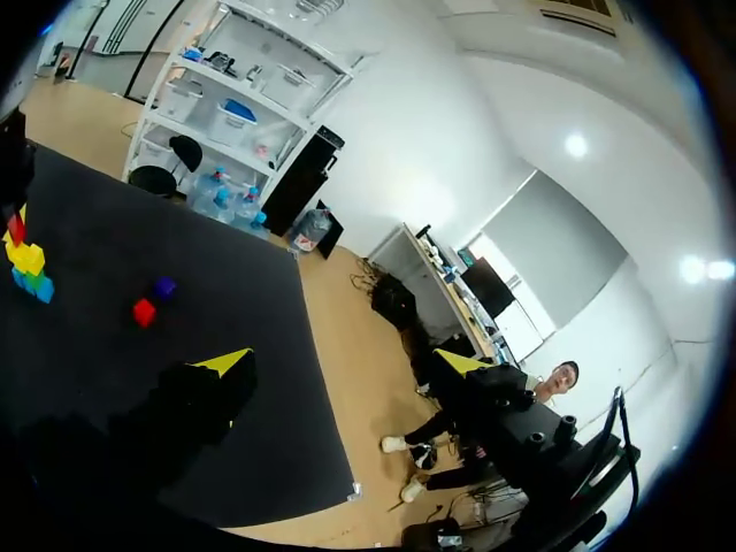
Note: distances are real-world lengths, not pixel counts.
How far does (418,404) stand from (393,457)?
2.027 feet

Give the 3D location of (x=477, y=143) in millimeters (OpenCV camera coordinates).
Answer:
(1337, -1320, 2077)

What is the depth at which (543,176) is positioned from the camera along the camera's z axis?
7.148 feet

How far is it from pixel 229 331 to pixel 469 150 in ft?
8.701

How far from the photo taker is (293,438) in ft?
1.109

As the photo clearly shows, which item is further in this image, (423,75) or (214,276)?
(423,75)

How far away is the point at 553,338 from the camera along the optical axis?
1.659 m

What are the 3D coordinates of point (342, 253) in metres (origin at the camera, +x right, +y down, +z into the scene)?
(-0.105, -0.160, 2.754)

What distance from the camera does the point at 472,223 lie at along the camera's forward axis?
2.827 metres

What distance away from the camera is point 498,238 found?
8.392ft

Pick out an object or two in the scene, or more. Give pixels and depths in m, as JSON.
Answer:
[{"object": "purple cube", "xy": [165, 286], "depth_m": 0.333}, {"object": "loose red cube", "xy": [144, 312], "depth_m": 0.274}]

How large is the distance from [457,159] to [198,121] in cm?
239.5

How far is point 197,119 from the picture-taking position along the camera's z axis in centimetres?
123.4

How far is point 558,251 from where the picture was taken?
74.63 inches

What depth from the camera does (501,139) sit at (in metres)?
2.050

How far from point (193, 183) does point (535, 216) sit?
3.271 meters

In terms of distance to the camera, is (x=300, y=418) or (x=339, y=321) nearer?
(x=300, y=418)

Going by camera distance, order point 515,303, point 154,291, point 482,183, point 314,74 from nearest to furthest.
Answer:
1. point 154,291
2. point 314,74
3. point 515,303
4. point 482,183
